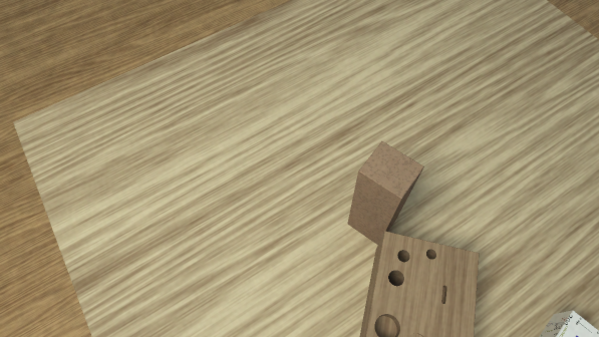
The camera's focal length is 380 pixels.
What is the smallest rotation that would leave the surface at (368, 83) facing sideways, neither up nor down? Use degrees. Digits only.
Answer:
90
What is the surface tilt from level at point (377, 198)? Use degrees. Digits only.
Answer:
90
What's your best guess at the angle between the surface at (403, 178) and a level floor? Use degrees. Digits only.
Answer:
0
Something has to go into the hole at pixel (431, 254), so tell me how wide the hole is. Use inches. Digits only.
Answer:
0.5
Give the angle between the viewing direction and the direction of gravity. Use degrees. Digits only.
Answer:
28
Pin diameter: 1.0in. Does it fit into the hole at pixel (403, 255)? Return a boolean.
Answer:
false
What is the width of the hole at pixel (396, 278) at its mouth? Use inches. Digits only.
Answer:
0.7
